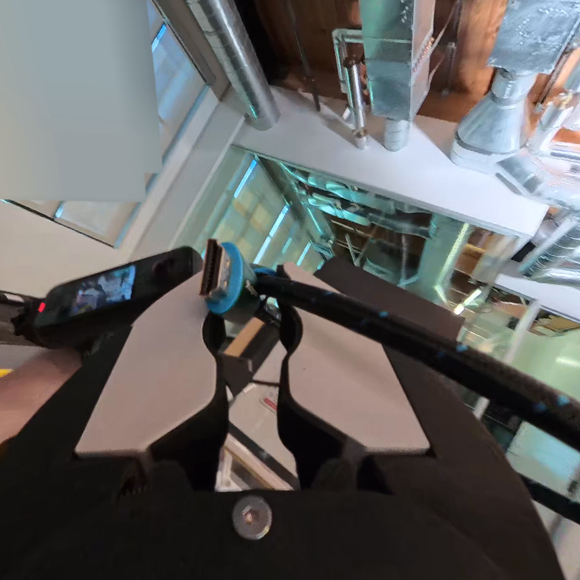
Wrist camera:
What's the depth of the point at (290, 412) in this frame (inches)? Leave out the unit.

2.8

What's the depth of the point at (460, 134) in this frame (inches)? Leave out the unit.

103.0

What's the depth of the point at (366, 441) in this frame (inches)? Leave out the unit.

2.6

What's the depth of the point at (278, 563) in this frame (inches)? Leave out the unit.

1.8

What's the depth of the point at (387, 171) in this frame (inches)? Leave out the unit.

120.0

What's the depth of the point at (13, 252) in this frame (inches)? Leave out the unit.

97.6

